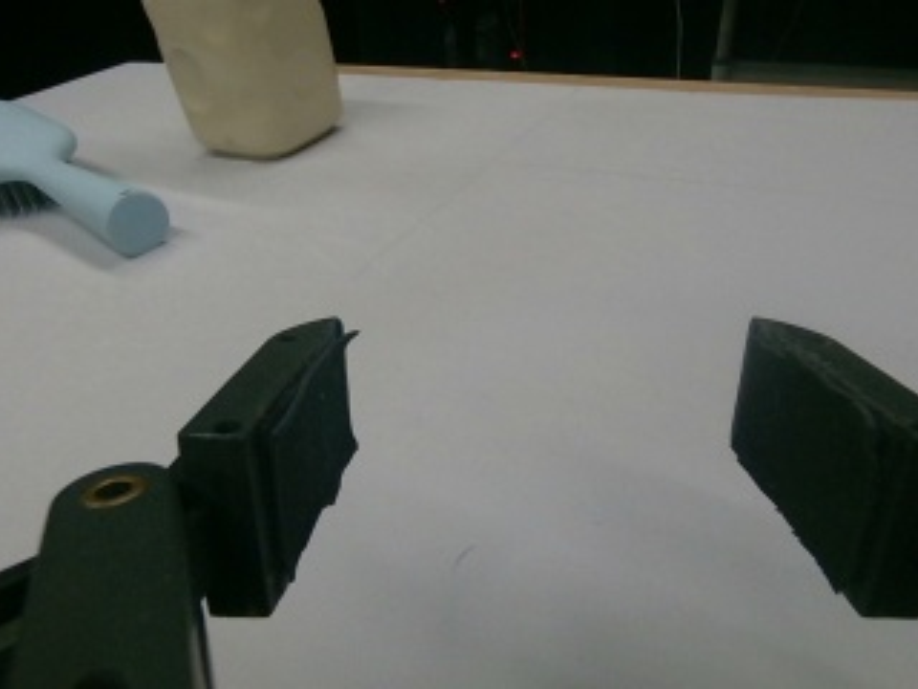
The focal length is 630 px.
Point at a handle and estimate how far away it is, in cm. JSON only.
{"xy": [116, 208], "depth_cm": 27.8}
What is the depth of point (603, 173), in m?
0.331
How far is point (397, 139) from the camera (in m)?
0.397
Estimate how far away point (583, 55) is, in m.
1.663
